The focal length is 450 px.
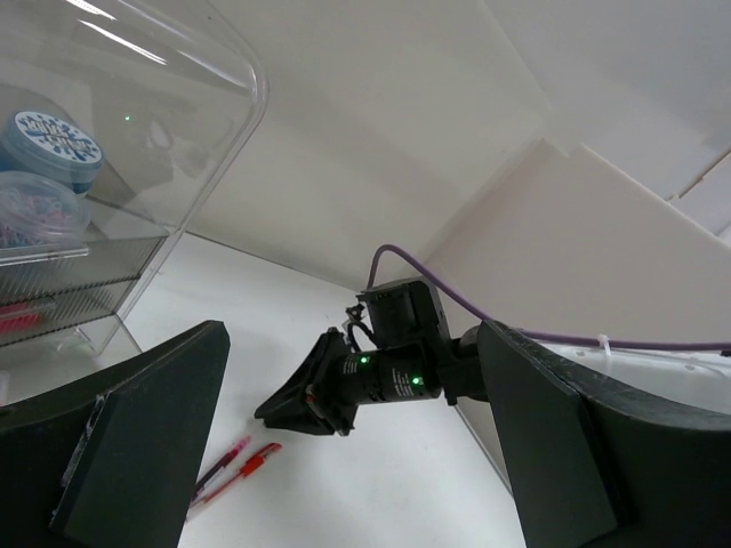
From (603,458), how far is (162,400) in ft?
0.296

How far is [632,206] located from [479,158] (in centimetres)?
30.1

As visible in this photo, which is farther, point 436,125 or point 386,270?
point 386,270

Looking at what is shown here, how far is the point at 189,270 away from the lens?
63.6 cm

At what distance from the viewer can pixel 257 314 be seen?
67.1 centimetres

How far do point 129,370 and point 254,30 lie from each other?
59.6cm

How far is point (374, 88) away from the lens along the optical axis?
703mm

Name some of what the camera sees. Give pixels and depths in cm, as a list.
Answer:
- pens (251, 465): 45.0 cm

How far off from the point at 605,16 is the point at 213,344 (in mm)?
952

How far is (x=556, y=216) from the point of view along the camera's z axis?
91.9 cm

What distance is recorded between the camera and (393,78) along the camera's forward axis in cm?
70.7

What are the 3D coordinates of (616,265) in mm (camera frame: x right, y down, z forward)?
(460, -28, 825)

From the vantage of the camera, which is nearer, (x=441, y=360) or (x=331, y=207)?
(x=441, y=360)

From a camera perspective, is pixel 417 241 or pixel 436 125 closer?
pixel 436 125

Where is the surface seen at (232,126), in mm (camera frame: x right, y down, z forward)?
(-185, -210, 604)

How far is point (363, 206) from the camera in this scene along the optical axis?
87.0 cm

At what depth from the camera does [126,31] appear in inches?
16.88

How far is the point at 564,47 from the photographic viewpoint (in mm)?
804
